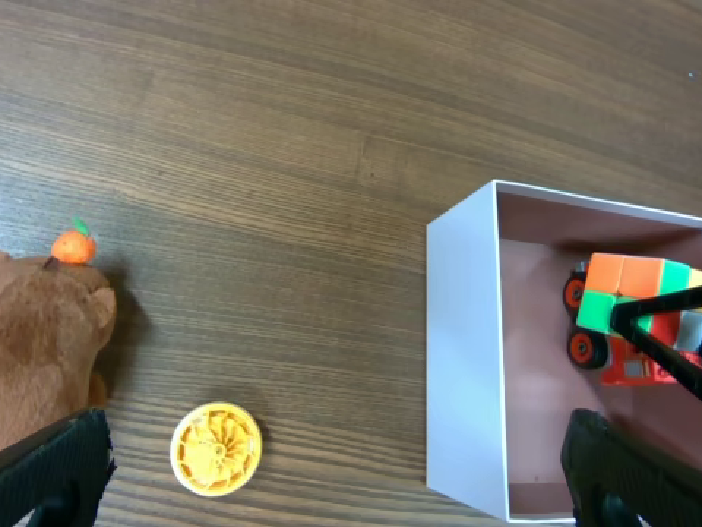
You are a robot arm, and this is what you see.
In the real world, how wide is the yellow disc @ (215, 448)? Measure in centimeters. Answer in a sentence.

I'd say 5.1 centimeters.

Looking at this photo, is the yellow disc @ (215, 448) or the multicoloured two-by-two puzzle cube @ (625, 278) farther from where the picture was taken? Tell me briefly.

The multicoloured two-by-two puzzle cube, I'd say.

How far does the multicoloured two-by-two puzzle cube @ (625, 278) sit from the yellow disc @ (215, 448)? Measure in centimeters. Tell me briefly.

28.0 centimeters or so.

